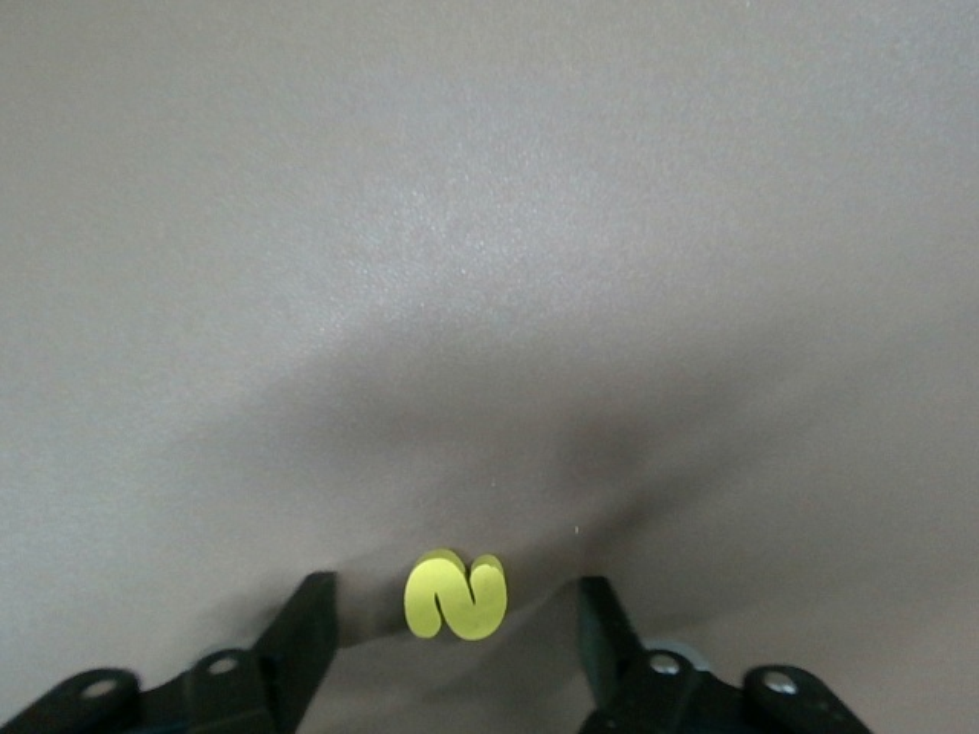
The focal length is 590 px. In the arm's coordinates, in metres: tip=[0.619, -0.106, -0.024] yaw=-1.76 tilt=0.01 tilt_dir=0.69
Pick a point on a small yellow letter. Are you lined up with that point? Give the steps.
Small yellow letter: pixel (474, 604)
Spot straight below the gripper: (456, 597)
Gap right in the image ≈ 0.006 m
Gap up in the image ≈ 0.007 m
Image right, in the arm's axes = (cos(yaw), sin(yaw)) = (cos(-1.76), sin(-1.76)) = (-0.188, -0.982)
Image up, in the arm's axes = (-sin(yaw), cos(yaw)) = (0.982, -0.188)
Move = gap right × image right + gap up × image up = 0.006 × (-0.188, -0.982) + 0.007 × (0.982, -0.188) = (0.006, -0.007) m
Goal = tip + move = (0.619, -0.106) + (0.006, -0.007) = (0.625, -0.113) m
Distance to move = √(0.006² + (-0.007)²) = 0.009 m
Lined up (within 0.02 m)? 0.009 < 0.02, so yes
